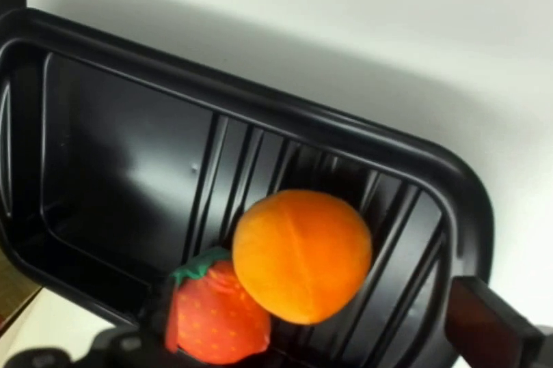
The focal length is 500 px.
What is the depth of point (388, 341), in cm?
23.3
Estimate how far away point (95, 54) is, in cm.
20.6
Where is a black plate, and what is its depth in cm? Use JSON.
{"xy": [115, 153], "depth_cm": 26.5}
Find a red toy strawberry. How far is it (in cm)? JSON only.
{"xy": [221, 313], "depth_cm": 21.9}
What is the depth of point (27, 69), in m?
0.254
